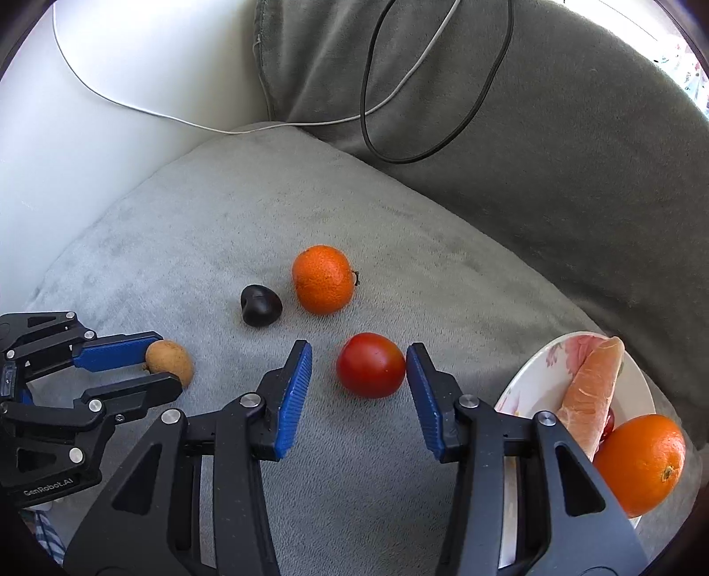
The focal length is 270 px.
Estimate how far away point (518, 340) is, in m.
0.148
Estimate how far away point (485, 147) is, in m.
0.170
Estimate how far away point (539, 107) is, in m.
0.121
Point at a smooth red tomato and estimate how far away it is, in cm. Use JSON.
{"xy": [370, 367], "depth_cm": 11.1}
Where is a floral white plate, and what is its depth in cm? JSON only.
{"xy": [543, 380], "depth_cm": 11.1}
